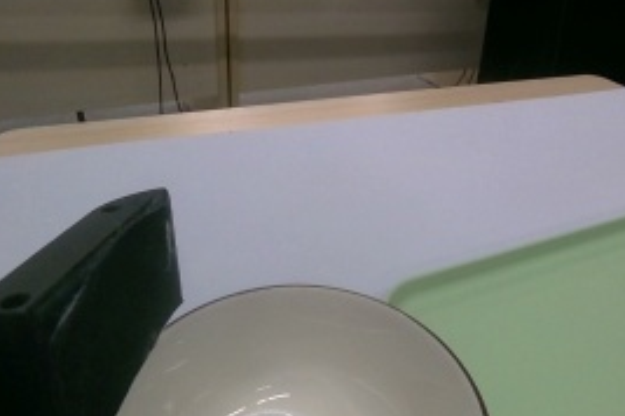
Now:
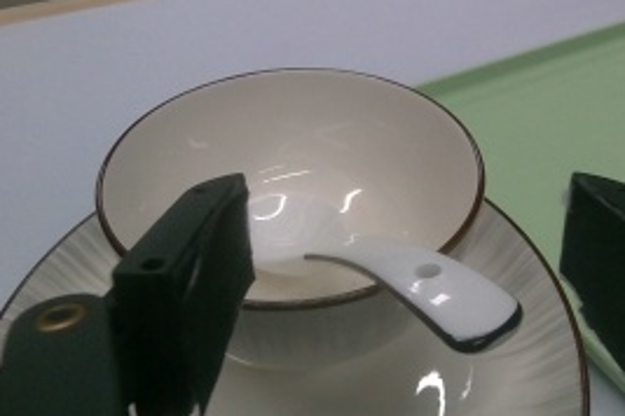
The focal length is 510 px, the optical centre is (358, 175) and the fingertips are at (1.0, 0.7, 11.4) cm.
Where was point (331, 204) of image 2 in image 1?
out of view
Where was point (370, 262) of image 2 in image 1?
out of view
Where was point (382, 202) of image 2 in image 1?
out of view
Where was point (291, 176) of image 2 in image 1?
[294, 400]
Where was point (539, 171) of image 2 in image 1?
[541, 390]
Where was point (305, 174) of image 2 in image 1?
[309, 398]
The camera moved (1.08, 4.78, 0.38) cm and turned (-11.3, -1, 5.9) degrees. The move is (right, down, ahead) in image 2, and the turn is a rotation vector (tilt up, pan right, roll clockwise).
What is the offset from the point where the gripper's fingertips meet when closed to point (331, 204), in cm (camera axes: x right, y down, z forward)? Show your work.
Match in image 1: out of view, so can't triangulate
Depth by eye ≈ 19.6 cm
Right of the camera = (x − centre x) × depth ÷ focal length = (331 − 358) × 19.6 ÷ 510 = -1.0 cm
Down from the camera = (y − centre y) × depth ÷ focal length = (204 − 175) × 19.6 ÷ 510 = 1.1 cm
Offset = (right, down, depth) − fingertips = (-1.0, 1.1, 19.6) − (1.0, 0.7, 11.4) = (-2.0, 0.4, 8.2) cm
Is that point where the fingertips would close? no
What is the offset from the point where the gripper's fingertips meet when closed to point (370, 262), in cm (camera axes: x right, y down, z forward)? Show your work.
Match in image 1: out of view, so can't triangulate
Depth by eye ≈ 12.0 cm
Right of the camera = (x − centre x) × depth ÷ focal length = (370 − 358) × 12.0 ÷ 510 = 0.3 cm
Down from the camera = (y − centre y) × depth ÷ focal length = (262 − 175) × 12.0 ÷ 510 = 2.0 cm
Offset = (right, down, depth) − fingertips = (0.3, 2.0, 12.0) − (1.0, 0.7, 11.4) = (-0.7, 1.3, 0.6) cm
Is that point where the fingertips would close? maybe
